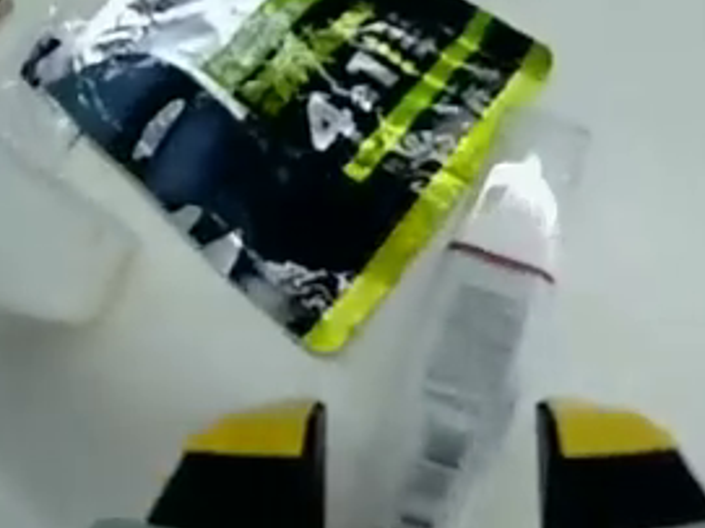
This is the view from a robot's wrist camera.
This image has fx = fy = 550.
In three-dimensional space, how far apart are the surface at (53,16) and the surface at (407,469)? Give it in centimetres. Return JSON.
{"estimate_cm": 22.1}
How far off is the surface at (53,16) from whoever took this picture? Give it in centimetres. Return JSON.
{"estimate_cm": 19.6}
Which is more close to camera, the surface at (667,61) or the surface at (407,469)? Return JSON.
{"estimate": "surface at (407,469)"}
